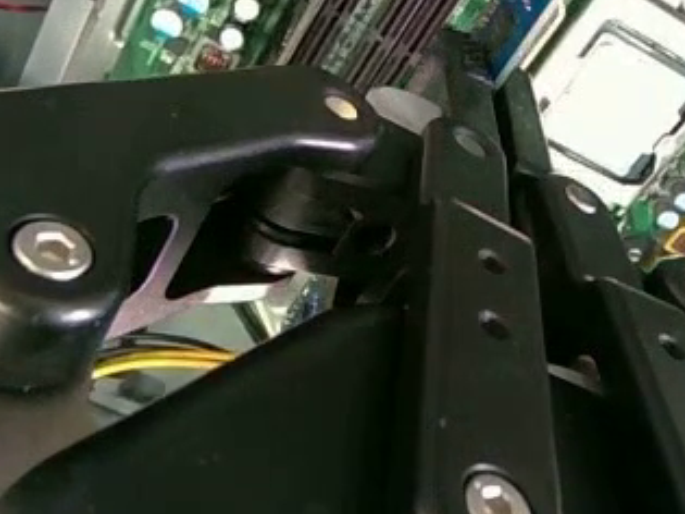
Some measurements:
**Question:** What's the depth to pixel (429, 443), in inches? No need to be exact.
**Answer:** 3 inches.

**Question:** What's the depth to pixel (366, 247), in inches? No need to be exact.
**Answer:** 5 inches.

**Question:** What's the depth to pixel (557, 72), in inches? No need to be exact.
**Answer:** 8 inches.

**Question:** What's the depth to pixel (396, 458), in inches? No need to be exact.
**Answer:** 3 inches.

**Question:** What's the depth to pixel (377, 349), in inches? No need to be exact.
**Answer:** 3 inches.

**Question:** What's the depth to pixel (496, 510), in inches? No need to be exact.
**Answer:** 3 inches.

